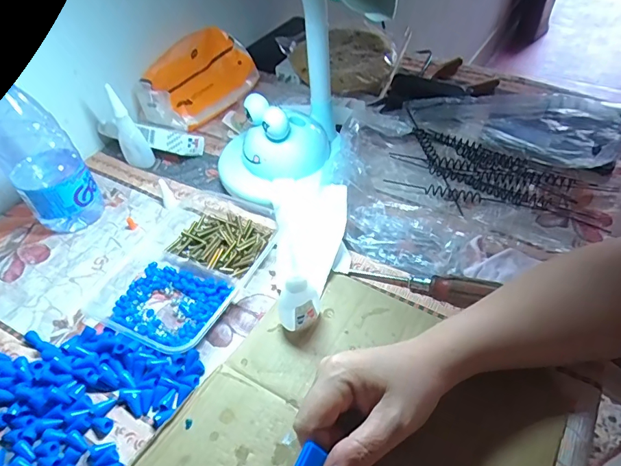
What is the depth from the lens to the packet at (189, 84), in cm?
59.8
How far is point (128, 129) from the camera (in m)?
0.497
